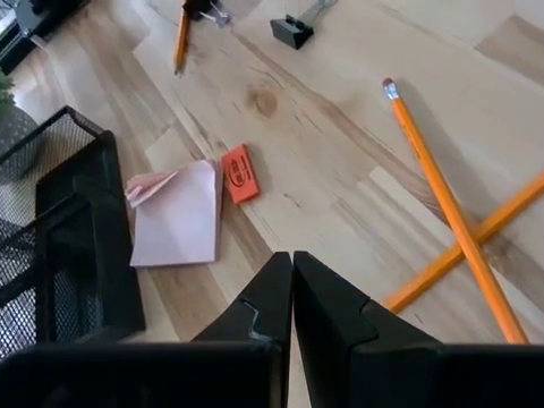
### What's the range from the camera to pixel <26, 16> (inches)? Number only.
20.7

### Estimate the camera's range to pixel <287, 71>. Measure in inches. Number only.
11.8

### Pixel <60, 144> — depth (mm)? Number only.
388

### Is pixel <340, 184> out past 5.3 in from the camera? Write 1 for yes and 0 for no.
1

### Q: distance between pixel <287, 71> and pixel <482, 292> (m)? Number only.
0.211

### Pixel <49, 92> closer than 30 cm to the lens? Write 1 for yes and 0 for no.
0

